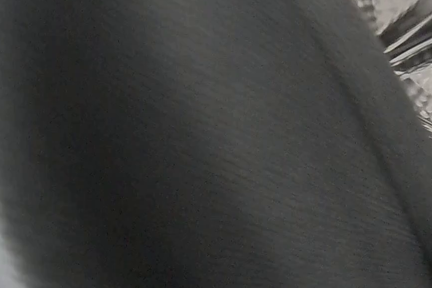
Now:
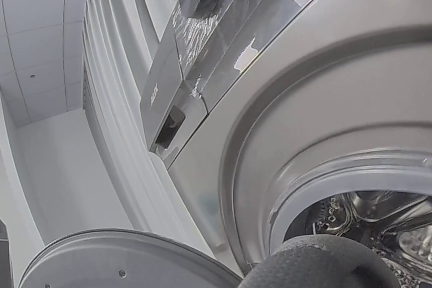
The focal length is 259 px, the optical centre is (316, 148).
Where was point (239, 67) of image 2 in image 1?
out of view
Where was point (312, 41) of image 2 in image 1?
out of view
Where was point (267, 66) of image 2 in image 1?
out of view
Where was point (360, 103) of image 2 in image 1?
out of view
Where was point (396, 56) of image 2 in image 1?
out of view
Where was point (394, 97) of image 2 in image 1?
out of view
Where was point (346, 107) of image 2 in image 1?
out of view
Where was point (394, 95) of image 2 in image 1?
out of view
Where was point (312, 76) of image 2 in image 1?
out of view
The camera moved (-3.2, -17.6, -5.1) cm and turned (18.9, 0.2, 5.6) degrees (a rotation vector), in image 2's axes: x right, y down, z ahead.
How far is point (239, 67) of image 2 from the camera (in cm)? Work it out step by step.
In image 1: out of view, so can't triangulate
Depth by eye: about 19.1 cm
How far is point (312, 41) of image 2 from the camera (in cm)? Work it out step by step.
In image 1: out of view, so can't triangulate
Depth by eye: about 14.9 cm
